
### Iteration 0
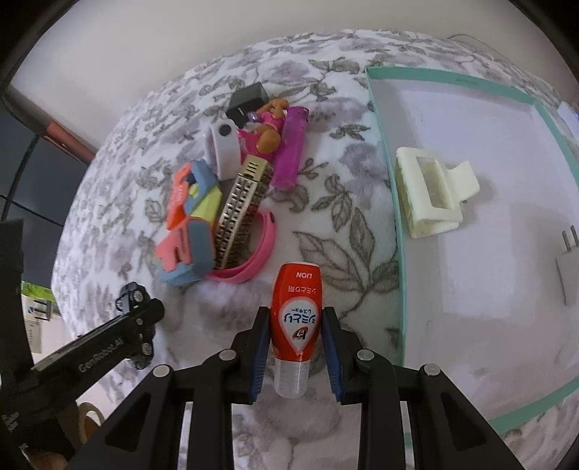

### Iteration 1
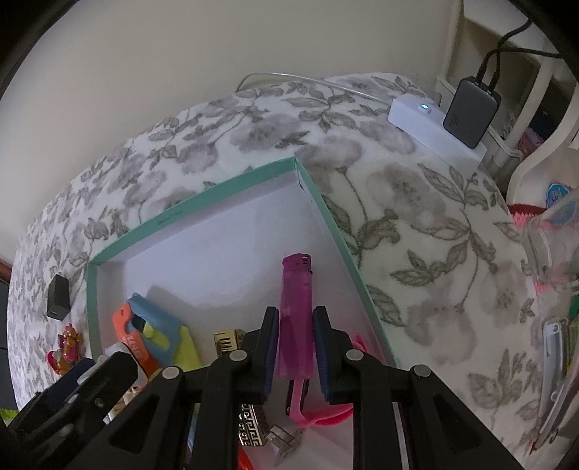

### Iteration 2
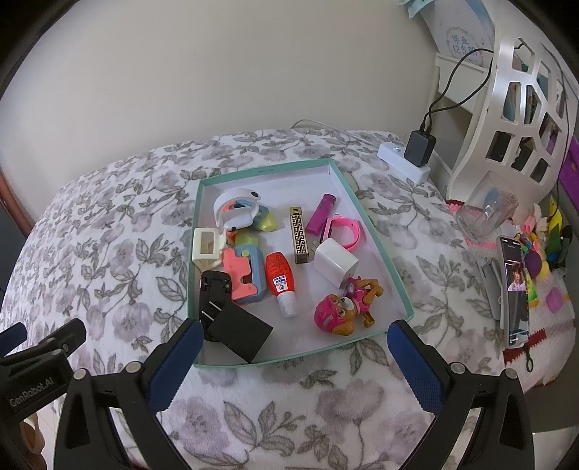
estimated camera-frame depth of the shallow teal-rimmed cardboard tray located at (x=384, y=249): 25 cm.
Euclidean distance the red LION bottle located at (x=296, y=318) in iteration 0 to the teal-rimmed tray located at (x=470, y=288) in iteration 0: 11 cm.
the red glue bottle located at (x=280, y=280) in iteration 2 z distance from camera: 24 cm.
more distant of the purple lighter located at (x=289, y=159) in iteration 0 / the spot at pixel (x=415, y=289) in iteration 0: The purple lighter located at (x=289, y=159) in iteration 0.
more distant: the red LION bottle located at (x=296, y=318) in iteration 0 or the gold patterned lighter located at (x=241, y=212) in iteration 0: The gold patterned lighter.
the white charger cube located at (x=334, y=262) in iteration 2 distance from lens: 23 cm.
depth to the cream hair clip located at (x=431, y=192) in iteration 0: 11 cm.
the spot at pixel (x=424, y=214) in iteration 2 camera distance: 33 cm.
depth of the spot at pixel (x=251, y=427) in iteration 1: 10 cm.
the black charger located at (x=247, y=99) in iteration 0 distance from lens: 19 cm.
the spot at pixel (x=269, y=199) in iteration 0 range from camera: 17 cm.
